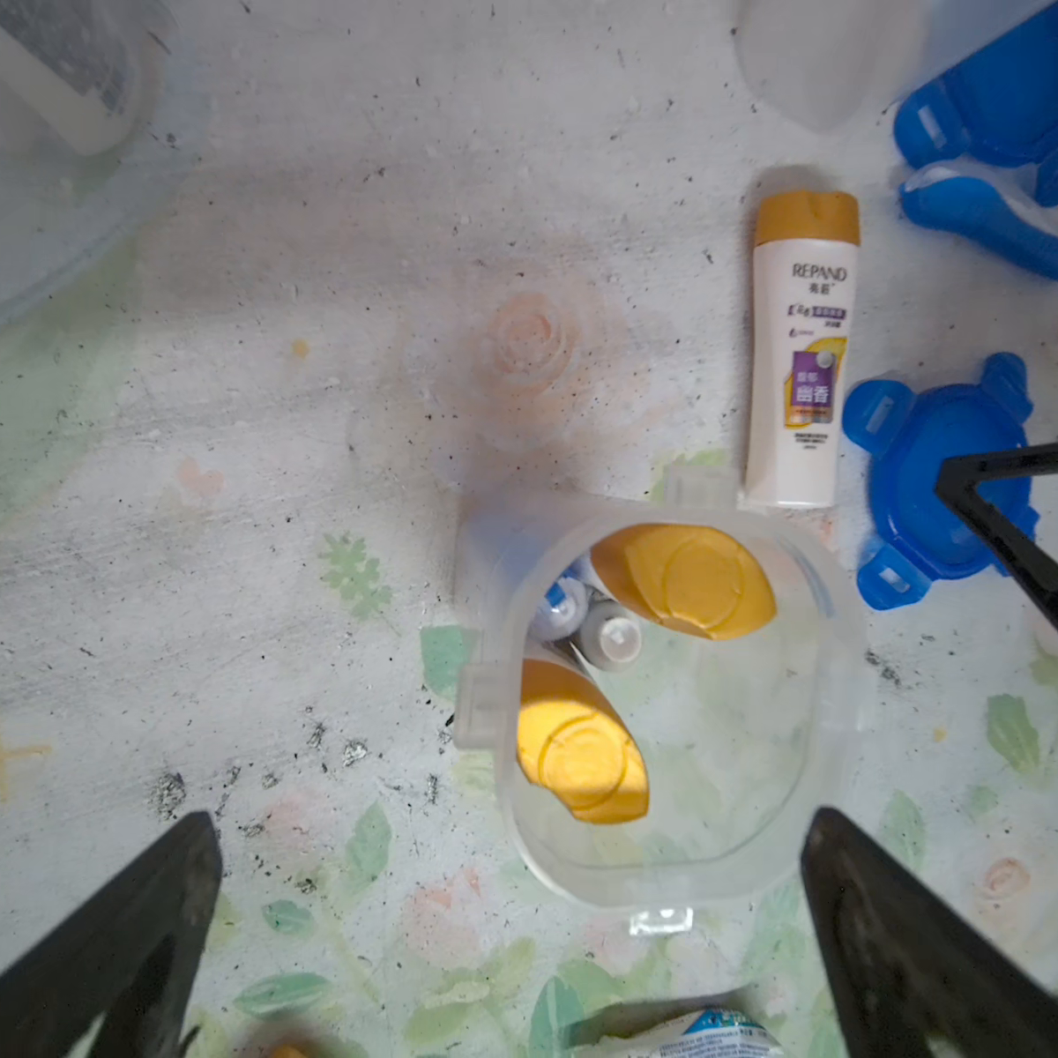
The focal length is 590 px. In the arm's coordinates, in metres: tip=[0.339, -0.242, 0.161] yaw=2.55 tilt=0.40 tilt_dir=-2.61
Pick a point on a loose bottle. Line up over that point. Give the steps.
Loose bottle: pixel (793, 367)
Spot straight below the gripper: (453, 600)
Gap right in the picture: about 0.137 m
Gap up in the picture: about 0.088 m
Picture right, in the arm's axes = (cos(yaw), sin(yaw)) = (cos(2.55), sin(2.55)) = (-0.830, 0.558)
Picture up, in the arm's axes = (-sin(yaw), cos(yaw)) = (-0.558, -0.830)
Move = gap right * picture right + gap up * picture up = 0.137 * (-0.830, 0.558) + 0.088 * (-0.558, -0.830) = (-0.163, 0.003) m
New position = tip + move = (0.339, -0.242) + (-0.163, 0.003) = (0.176, -0.239) m
Length of the move = sqrt((-0.163)^2 + 0.003^2) = 0.163 m
Already lined up (within 0.02 m)? 0.163 >= 0.02, so no
